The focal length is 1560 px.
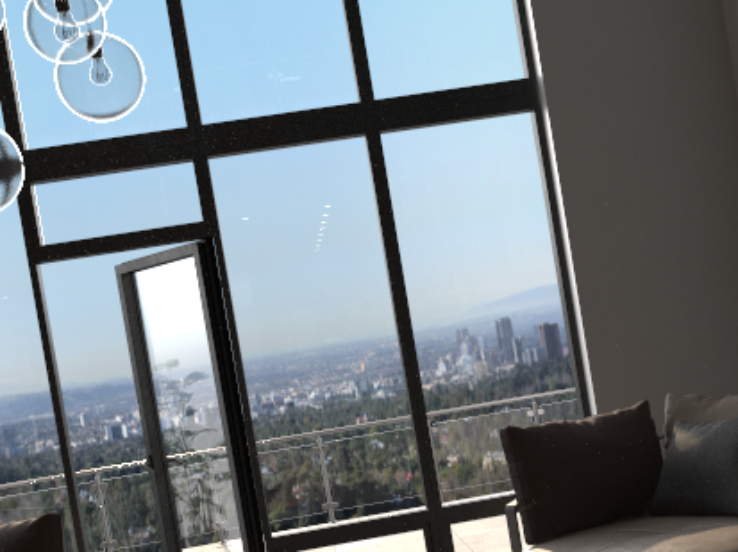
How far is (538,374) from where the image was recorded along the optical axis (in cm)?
791

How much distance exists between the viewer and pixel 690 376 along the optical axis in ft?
25.2

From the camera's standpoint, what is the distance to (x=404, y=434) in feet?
25.8

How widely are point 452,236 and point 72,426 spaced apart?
1817cm

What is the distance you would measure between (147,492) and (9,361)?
186 inches

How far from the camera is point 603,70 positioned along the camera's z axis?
7.75 meters

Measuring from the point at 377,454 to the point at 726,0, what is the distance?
2842 millimetres

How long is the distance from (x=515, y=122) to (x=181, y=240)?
1780mm

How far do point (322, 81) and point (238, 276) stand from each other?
106cm

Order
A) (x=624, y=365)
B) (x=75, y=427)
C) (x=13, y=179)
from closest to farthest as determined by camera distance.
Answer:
(x=13, y=179), (x=624, y=365), (x=75, y=427)

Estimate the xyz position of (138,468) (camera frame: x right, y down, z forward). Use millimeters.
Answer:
(-3654, 3093, 25110)

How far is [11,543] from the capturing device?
19.4 ft

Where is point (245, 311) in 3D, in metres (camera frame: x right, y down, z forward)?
(-0.61, 0.18, 7.86)

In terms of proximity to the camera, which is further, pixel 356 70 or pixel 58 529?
pixel 356 70

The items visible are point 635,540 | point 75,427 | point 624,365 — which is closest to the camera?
point 635,540

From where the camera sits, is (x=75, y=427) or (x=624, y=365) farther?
(x=75, y=427)

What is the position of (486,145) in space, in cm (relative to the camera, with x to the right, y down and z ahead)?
(60, -66, 797)

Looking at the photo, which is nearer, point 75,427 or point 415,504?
point 415,504

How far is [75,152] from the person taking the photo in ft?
25.5

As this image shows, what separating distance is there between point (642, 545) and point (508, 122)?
291cm

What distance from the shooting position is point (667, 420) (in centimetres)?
670

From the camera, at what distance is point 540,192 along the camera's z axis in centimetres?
797

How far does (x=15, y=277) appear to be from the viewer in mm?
7813
